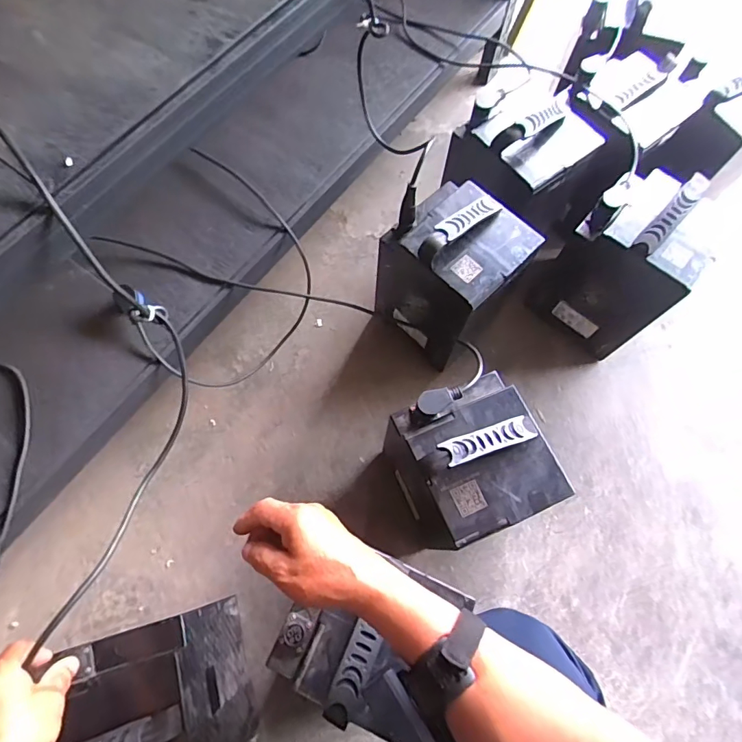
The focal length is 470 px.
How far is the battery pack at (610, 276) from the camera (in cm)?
78.1
